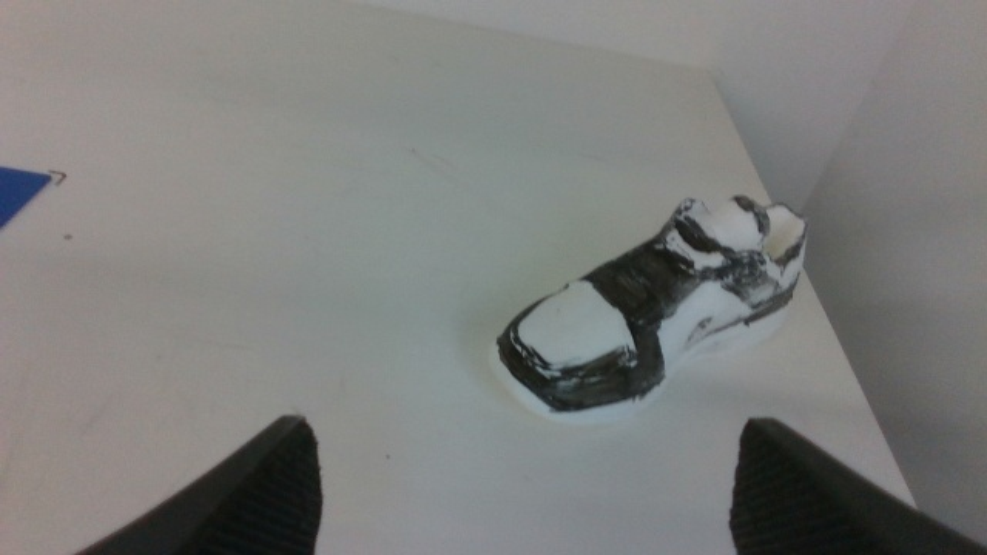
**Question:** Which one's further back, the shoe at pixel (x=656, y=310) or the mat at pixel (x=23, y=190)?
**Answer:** Out of the shoe at pixel (x=656, y=310) and the mat at pixel (x=23, y=190), the one further from the camera is the mat.

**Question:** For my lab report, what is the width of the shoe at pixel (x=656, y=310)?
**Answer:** Side to side, the width of the shoe at pixel (x=656, y=310) is about 5.4 cm.

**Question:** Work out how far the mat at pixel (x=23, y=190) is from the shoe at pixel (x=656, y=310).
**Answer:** As the crow flies, the mat at pixel (x=23, y=190) to the shoe at pixel (x=656, y=310) is 30.8 cm.

